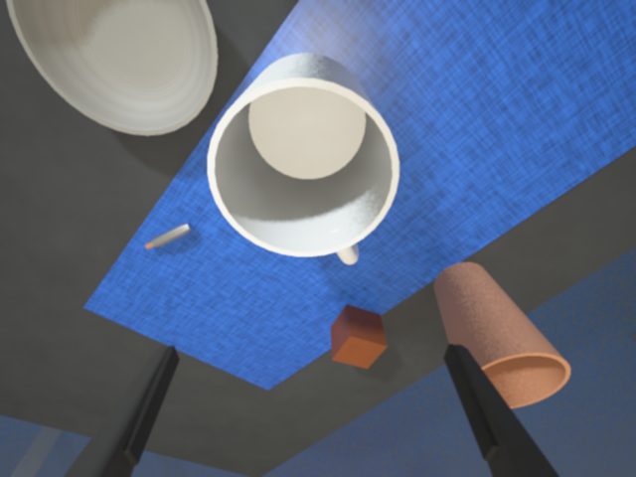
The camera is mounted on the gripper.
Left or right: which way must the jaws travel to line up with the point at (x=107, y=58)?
Easy: left.
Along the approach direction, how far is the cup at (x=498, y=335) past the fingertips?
Around 8.3 cm forward.
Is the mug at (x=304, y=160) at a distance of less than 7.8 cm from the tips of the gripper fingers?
No.
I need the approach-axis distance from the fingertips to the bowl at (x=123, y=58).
Looks like 16.8 cm.
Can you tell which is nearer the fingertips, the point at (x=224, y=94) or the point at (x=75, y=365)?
The point at (x=224, y=94), it's closer.
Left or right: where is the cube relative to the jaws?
It's right for the cube.
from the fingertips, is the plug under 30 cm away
Yes.
